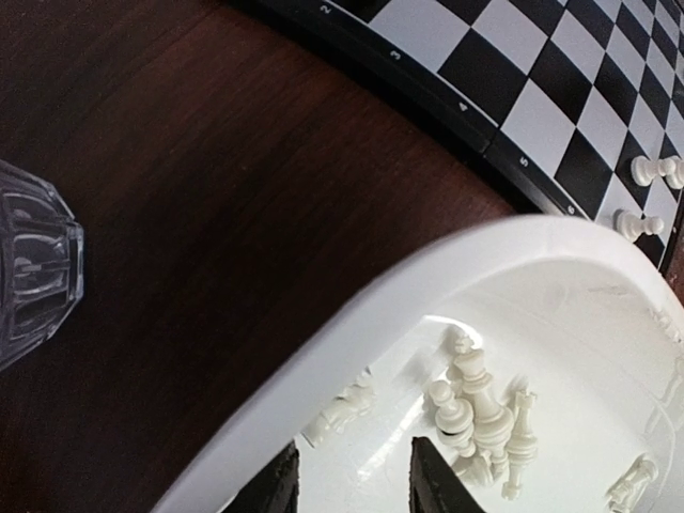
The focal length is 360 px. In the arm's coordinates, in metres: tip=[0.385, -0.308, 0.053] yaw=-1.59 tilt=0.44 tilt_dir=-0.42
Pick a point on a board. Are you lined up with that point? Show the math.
Board: pixel (561, 90)
Where the gripper would land: (337, 403)
Gap right in the image: about 0.099 m
Gap up in the image: about 0.132 m
Image right, in the arm's axes = (cos(yaw), sin(yaw)) = (cos(-1.59), sin(-1.59)) = (-0.019, -1.000)
Image up, in the arm's axes = (-sin(yaw), cos(yaw)) = (1.000, -0.019)
Move = gap right * image right + gap up * image up = 0.099 * (-0.019, -1.000) + 0.132 * (1.000, -0.019) = (0.130, -0.102) m
Goal = tip + move = (0.385, -0.308) + (0.130, -0.102) = (0.515, -0.410) m
Length of the move = sqrt(0.130^2 + (-0.102)^2) = 0.165 m
Lined up (within 0.02 m)? 0.165 >= 0.02, so no
